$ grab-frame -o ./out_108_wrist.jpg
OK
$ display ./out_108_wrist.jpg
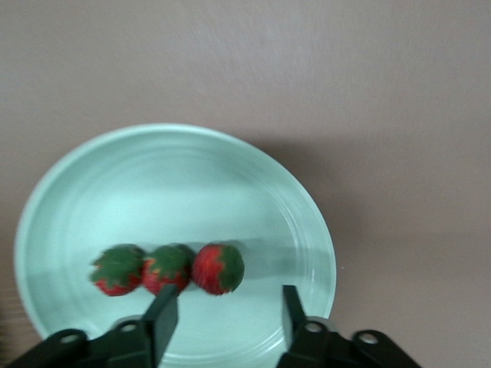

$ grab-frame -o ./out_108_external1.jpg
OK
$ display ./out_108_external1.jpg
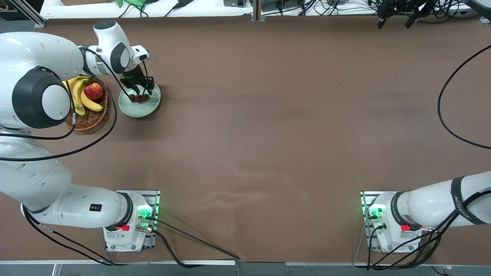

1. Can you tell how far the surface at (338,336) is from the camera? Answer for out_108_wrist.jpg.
116 millimeters from the camera.
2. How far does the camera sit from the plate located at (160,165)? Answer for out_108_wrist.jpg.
The plate located at (160,165) sits about 186 millimeters away.
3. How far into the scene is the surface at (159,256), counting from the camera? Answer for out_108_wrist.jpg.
Estimated at 188 millimeters.
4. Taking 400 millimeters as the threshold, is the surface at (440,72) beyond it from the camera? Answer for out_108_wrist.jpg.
No
